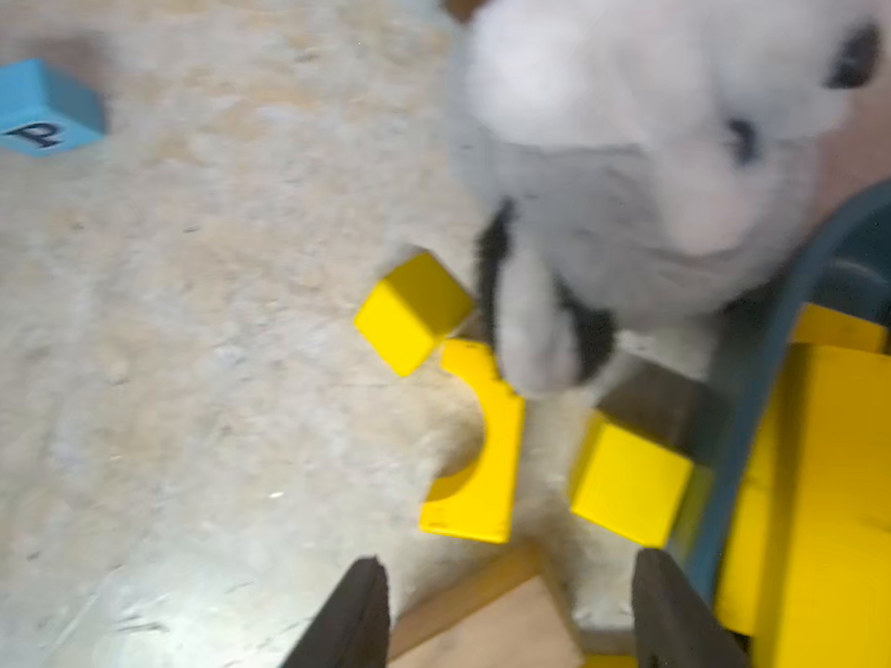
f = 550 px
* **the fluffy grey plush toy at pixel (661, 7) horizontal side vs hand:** Right
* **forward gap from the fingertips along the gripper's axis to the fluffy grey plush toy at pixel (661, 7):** 7 centimetres
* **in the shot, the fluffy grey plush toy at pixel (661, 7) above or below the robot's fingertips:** Above
